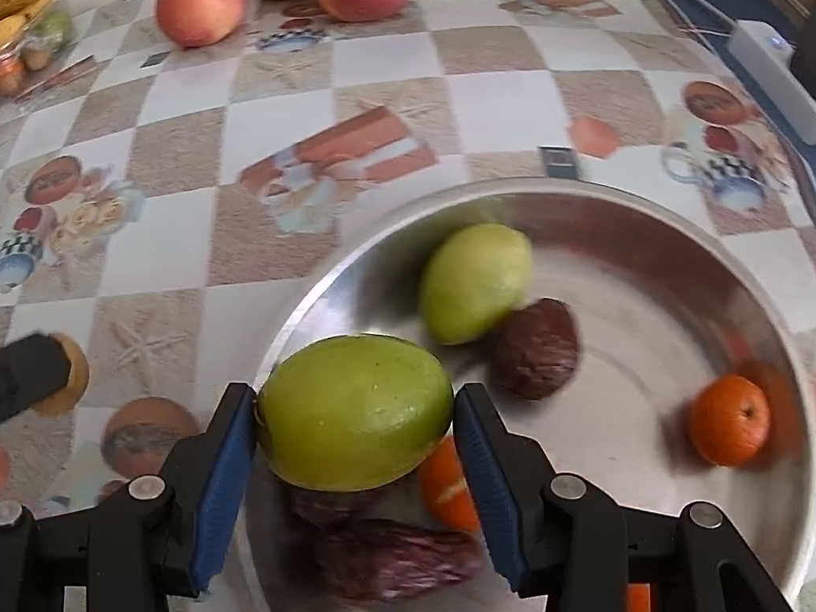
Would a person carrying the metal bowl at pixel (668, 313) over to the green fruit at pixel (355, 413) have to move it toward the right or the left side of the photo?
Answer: left
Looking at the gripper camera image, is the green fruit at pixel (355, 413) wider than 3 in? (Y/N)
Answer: N
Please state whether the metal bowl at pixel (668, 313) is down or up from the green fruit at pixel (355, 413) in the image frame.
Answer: up
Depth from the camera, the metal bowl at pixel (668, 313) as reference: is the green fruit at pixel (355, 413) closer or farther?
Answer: closer
